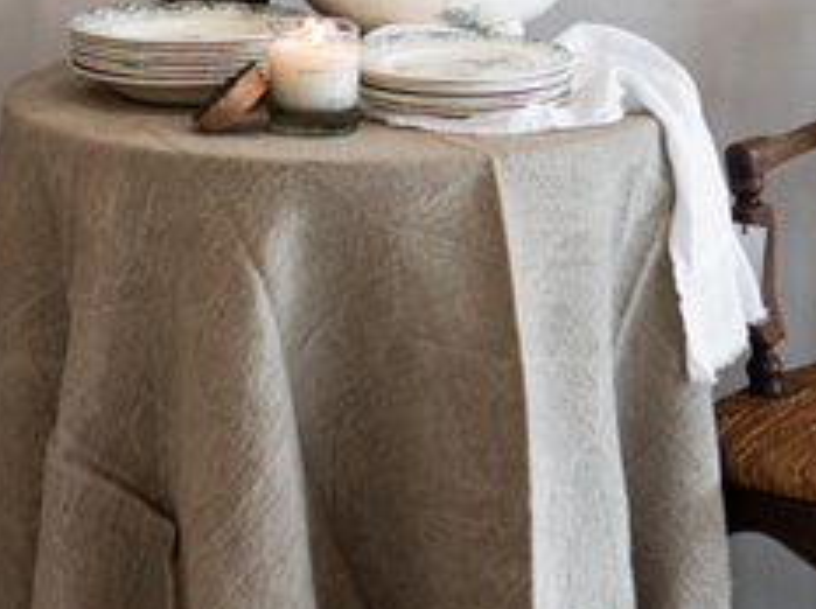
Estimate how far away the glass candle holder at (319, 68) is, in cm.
218.0
